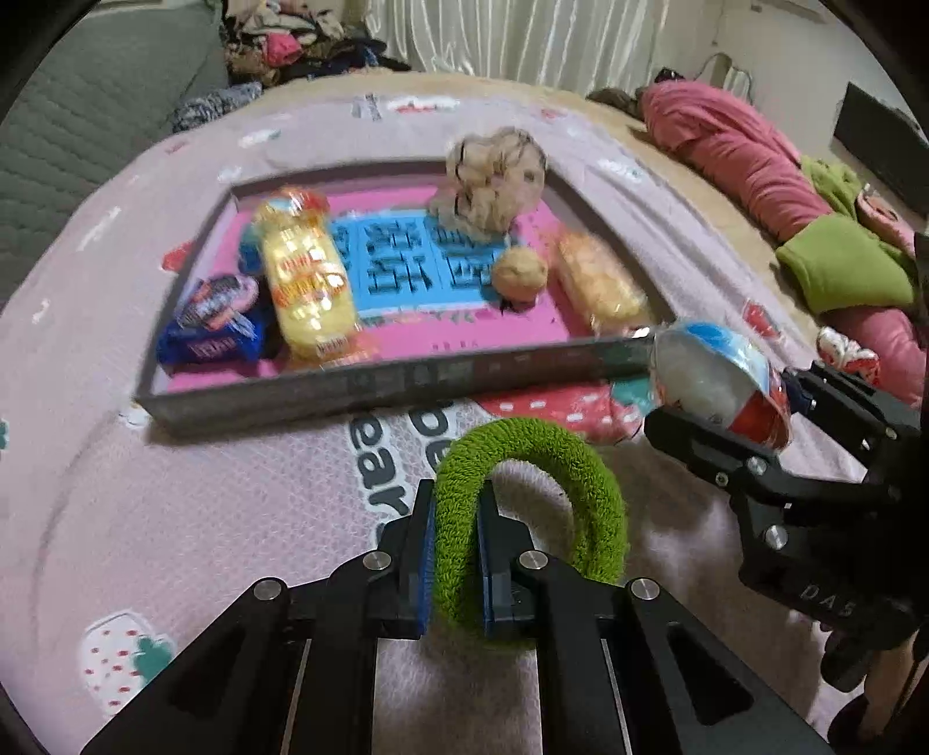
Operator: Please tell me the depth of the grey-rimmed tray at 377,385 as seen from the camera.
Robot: Approx. 0.158 metres.
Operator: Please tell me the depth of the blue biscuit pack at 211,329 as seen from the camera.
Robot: Approx. 0.153 metres.
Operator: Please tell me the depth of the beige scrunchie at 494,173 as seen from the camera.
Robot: Approx. 0.235 metres.
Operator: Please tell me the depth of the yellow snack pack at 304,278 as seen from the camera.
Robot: Approx. 0.160 metres.
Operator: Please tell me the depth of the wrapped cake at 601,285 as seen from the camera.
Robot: Approx. 0.192 metres.
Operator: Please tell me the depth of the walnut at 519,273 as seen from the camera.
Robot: Approx. 0.196 metres.
